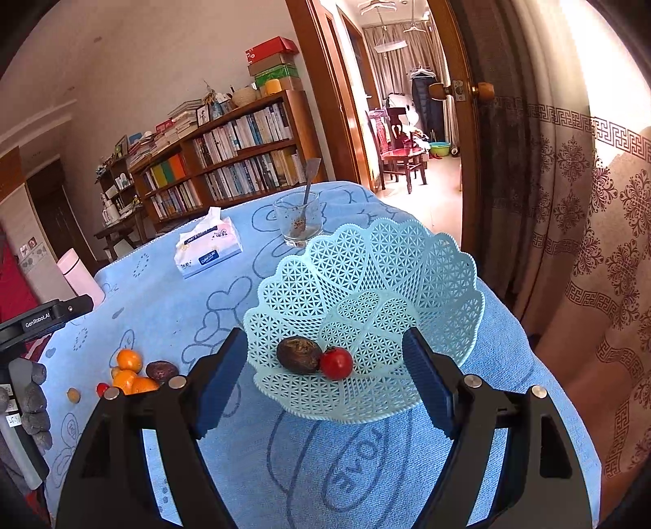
Of pixel (514, 232) and pixel (149, 201), the one in front from the camera's view is pixel (514, 232).
In this image, the depth of pixel (286, 160) is roughly 122.5cm.
The camera sees pixel (326, 255) at a depth of 29.2cm.
The distance between the lens and pixel (451, 378) is 7.2cm.
The camera sees pixel (446, 256) at a depth of 21.4cm.
Pixel (475, 364) sits 16.5cm from the camera.
